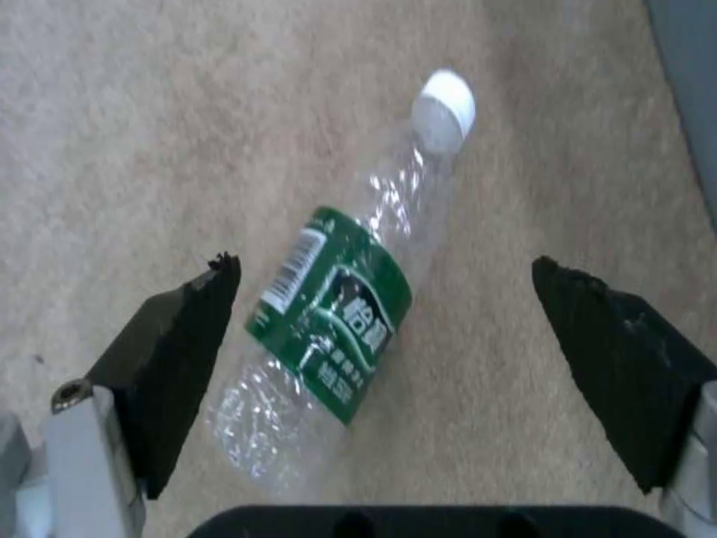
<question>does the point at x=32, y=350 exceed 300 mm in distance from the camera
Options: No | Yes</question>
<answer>No</answer>
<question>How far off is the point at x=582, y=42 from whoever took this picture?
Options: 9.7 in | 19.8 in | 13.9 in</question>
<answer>9.7 in</answer>
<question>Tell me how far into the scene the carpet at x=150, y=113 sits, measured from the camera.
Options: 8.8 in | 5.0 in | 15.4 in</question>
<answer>8.8 in</answer>
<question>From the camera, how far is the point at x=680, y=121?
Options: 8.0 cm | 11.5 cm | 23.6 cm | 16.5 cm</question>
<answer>23.6 cm</answer>
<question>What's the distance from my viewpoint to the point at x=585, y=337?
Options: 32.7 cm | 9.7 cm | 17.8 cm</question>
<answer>9.7 cm</answer>
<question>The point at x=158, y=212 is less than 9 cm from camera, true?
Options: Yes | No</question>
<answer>No</answer>
